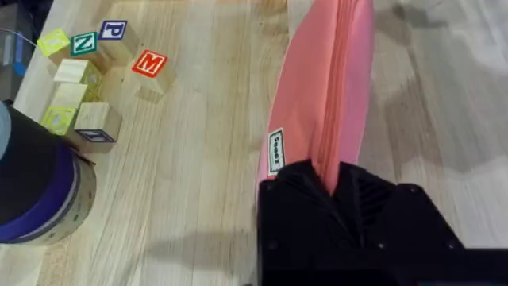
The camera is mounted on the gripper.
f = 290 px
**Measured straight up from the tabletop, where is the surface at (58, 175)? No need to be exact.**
About 47 millimetres

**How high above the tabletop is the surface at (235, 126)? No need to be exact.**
About 0 millimetres

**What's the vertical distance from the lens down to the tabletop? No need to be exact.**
About 265 millimetres

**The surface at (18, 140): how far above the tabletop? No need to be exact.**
About 89 millimetres

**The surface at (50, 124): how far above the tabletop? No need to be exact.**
About 29 millimetres

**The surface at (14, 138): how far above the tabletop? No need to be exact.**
About 93 millimetres

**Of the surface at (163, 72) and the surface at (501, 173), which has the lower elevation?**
The surface at (501, 173)

